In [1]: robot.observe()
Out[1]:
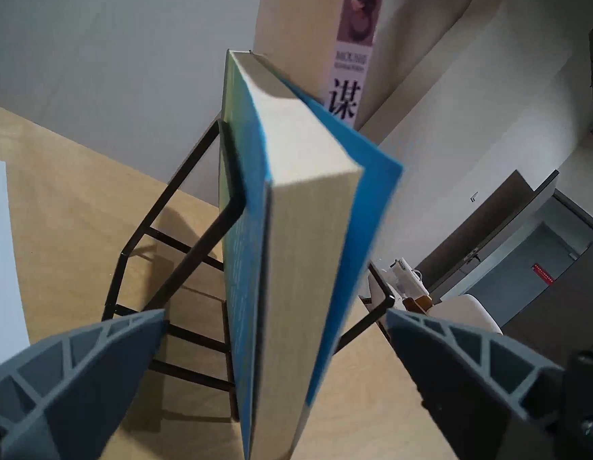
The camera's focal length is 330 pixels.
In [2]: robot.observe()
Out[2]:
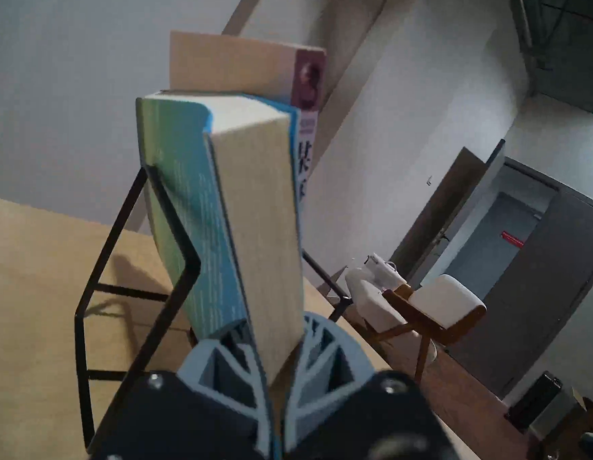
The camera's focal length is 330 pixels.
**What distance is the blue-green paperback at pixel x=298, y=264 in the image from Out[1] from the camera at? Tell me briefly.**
About 2.7 inches from the camera.

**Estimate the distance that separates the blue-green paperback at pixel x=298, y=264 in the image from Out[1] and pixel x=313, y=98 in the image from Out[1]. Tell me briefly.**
Just about 2.5 inches.

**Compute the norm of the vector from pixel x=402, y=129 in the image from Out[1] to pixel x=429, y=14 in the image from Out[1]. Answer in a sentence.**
That's roughly 23.1 inches.

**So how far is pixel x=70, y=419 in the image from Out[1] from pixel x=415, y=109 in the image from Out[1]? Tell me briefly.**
About 70.9 inches apart.

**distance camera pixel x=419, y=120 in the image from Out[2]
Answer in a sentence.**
I'd estimate 81.3 inches.

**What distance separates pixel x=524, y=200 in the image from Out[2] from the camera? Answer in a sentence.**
It's roughly 186.8 inches from the lens.

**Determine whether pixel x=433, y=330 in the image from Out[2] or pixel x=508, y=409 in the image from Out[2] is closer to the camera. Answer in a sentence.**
Pixel x=433, y=330 in the image from Out[2] is closer.

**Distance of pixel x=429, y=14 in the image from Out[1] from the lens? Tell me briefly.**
About 59.1 inches from the camera.

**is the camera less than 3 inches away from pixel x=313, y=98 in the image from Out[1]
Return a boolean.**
false

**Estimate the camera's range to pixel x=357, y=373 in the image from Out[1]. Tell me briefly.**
Roughly 15.3 inches.

